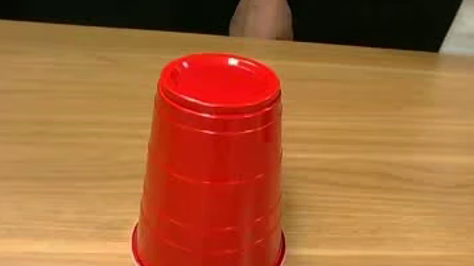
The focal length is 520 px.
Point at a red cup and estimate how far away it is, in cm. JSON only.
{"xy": [207, 235], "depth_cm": 26.1}
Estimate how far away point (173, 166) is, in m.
0.250
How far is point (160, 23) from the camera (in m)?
0.691
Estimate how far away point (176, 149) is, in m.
0.246
